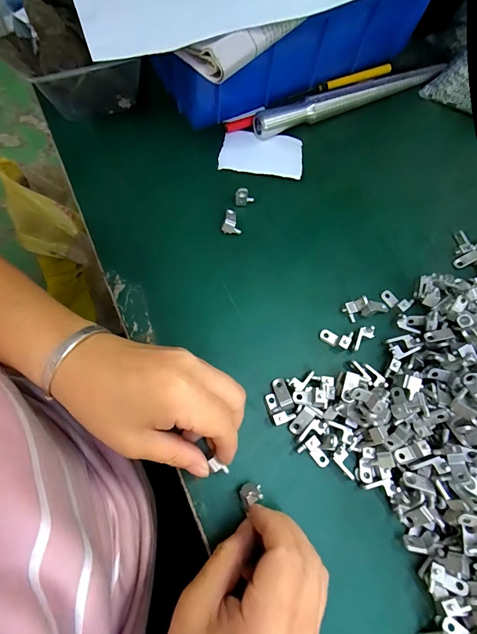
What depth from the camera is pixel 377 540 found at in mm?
240

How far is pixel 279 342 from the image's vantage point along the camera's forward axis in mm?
279

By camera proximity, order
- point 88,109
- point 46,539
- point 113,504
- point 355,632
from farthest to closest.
1. point 88,109
2. point 113,504
3. point 355,632
4. point 46,539

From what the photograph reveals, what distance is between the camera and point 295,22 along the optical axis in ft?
0.817

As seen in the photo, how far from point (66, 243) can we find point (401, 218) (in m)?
0.538

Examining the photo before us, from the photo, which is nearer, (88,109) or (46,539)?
(46,539)

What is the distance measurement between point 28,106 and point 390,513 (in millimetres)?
1738

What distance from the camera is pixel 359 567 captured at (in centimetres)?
23.3

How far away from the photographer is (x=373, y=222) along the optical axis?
32.3 centimetres

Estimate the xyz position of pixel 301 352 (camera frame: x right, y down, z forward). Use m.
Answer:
(0.052, 0.029, 0.278)

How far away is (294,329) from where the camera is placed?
28.4cm

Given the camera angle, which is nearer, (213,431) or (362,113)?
(213,431)

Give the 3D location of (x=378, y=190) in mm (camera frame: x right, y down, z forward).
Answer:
(138, -125, 335)

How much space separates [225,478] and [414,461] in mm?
134

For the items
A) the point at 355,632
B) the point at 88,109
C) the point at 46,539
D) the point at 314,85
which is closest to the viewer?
the point at 46,539

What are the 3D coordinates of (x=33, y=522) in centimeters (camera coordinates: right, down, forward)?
(-11.0, 11.1, 18.2)

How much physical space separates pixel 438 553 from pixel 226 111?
40.0 centimetres

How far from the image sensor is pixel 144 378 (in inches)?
7.56

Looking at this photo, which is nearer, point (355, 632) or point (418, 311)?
point (355, 632)

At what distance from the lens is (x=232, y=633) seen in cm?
15.9

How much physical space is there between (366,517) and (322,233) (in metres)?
0.233

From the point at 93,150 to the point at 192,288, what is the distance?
177 millimetres

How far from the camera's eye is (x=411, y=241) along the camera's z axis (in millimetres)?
317
